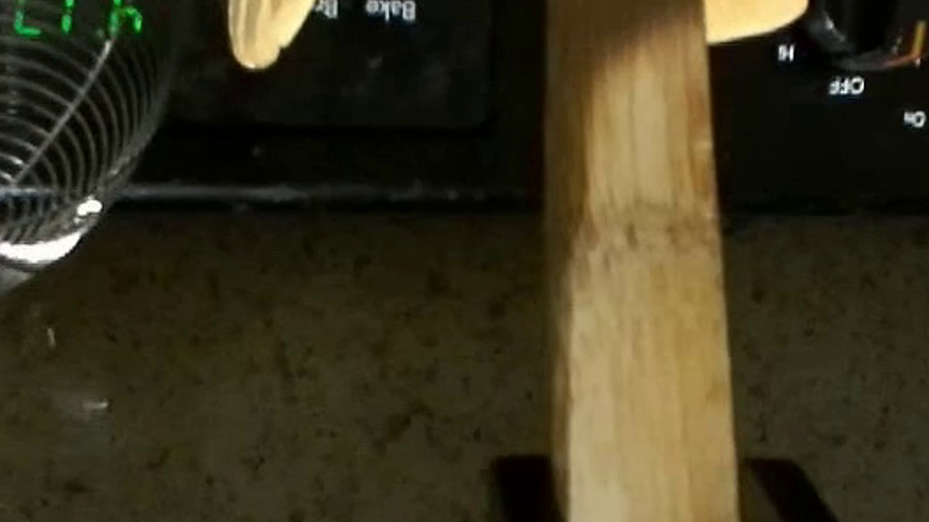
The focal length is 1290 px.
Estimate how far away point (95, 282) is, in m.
0.457
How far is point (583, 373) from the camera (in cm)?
17.2
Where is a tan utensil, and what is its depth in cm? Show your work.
Pixel: (634, 243)
Endpoints: (552, 304), (724, 293)
Size in the image = sqrt((724 - 552)^2 + (304 - 293)^2) = 172 px
Actual size: about 2.3 cm
Depth = focal length * actual size / size in the image = 1290 * 2.3 / 172 = 17.2 cm
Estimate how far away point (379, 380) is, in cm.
48.6
